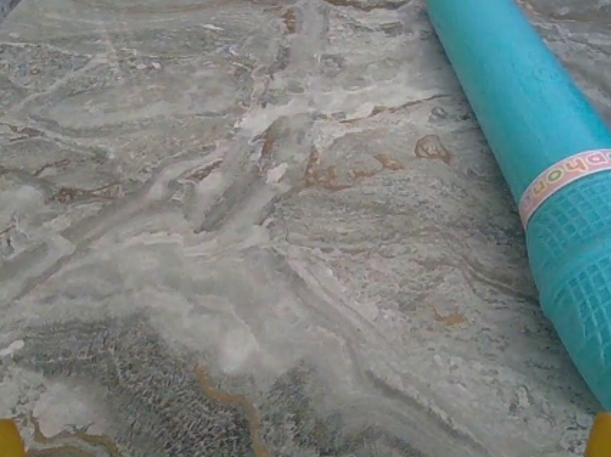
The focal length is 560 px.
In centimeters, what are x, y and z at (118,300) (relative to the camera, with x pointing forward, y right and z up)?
(18.5, -6.2, -2.4)

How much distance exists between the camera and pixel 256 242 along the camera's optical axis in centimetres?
19.7

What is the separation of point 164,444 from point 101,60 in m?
0.20

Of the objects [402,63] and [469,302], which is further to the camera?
[402,63]

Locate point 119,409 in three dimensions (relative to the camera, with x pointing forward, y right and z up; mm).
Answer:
(161, -54, -53)

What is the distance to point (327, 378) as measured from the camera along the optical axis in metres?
0.16

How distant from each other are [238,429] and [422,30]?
205mm

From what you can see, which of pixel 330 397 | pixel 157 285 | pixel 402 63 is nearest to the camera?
pixel 330 397

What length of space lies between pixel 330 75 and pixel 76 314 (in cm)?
14.9

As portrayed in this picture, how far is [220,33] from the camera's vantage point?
284mm

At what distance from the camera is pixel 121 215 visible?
0.686 feet

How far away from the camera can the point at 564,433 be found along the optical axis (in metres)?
0.15

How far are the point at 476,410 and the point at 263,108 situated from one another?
0.493ft

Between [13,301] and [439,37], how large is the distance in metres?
0.20

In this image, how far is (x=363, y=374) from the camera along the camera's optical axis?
0.537 ft

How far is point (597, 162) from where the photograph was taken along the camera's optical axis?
15.7 centimetres

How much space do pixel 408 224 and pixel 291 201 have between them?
0.141 ft

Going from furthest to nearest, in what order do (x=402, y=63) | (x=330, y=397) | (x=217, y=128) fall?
(x=402, y=63), (x=217, y=128), (x=330, y=397)

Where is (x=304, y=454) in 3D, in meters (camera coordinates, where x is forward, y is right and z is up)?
(0.150, 0.000, -0.061)

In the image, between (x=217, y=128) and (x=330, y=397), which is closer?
(x=330, y=397)

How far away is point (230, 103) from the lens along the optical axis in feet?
0.81

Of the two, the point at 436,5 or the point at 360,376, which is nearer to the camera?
the point at 360,376

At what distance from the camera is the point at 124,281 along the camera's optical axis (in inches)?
7.48
